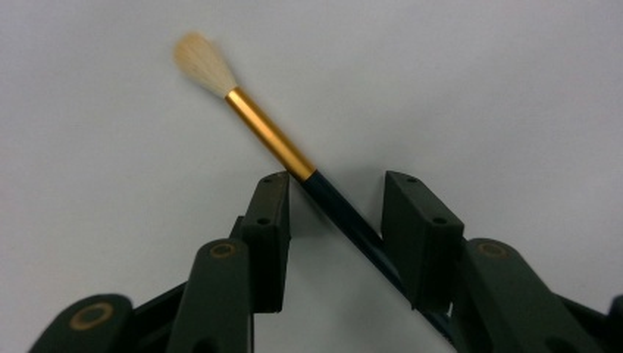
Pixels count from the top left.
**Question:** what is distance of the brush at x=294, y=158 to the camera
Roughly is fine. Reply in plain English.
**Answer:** The estimated depth of the brush at x=294, y=158 from the camera is 0.11 m.

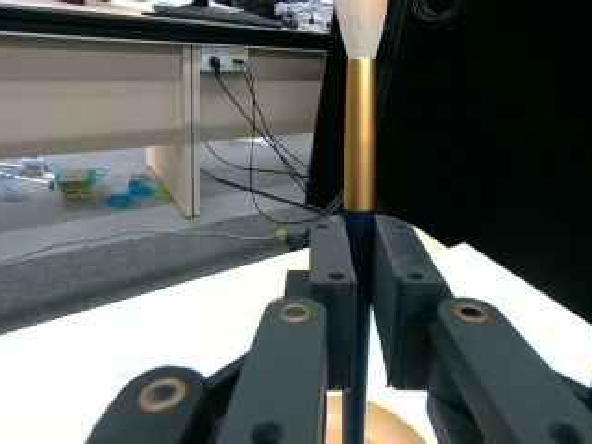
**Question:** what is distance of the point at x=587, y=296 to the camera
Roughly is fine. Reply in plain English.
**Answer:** The estimated depth of the point at x=587, y=296 from the camera is 0.83 m.

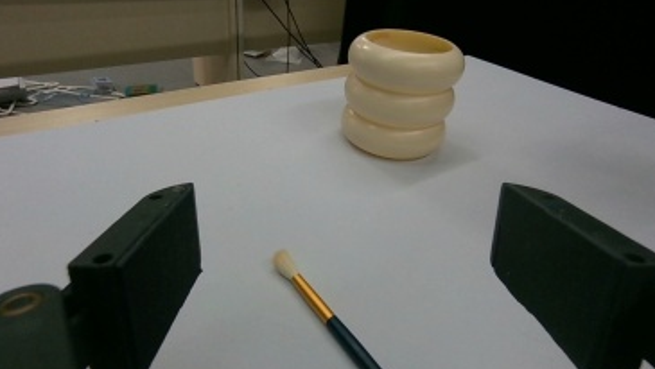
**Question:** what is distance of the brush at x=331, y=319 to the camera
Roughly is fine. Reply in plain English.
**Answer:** The estimated depth of the brush at x=331, y=319 from the camera is 0.21 m.

